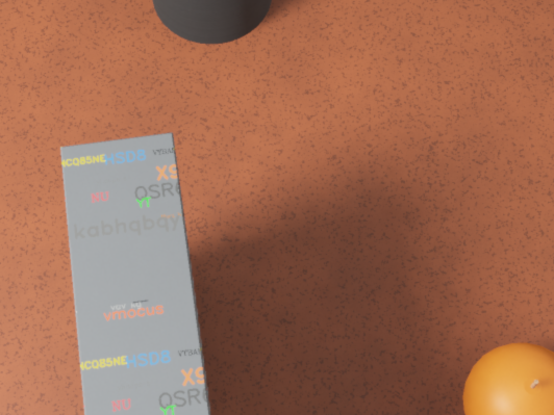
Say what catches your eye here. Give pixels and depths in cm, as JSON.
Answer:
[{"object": "box", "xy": [140, 334], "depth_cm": 57.3}]

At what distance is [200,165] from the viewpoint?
0.831 meters

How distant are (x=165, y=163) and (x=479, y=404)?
0.246 meters

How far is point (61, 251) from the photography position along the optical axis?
80.5 centimetres

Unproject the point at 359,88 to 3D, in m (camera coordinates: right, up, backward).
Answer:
(0.058, 0.083, -0.857)

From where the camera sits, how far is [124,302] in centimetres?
58.0

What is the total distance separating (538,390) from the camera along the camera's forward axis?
2.316ft

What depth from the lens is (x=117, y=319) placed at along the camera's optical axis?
0.576 m

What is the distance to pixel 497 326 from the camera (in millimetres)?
788

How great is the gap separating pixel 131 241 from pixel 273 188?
0.245 metres

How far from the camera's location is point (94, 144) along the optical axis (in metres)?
0.613

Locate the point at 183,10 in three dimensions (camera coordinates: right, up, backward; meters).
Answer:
(-0.064, 0.135, -0.837)

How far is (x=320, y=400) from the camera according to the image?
0.767 meters
